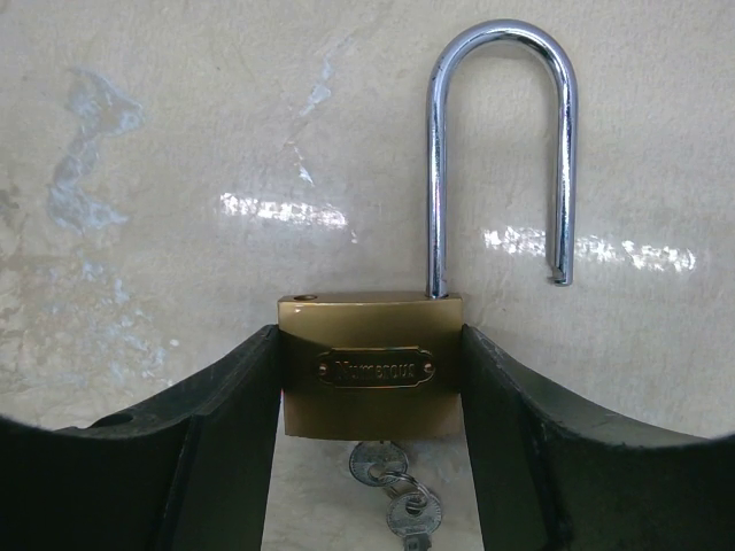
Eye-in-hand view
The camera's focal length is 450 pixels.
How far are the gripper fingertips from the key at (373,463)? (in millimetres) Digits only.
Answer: 46
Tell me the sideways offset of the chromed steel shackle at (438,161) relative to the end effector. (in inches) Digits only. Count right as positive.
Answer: 0.8
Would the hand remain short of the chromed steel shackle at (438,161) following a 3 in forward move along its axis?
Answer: No.
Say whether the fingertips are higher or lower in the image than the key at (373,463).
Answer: Higher.
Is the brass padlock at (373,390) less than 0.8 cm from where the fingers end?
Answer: No.
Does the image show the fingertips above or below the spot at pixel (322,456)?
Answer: Above.
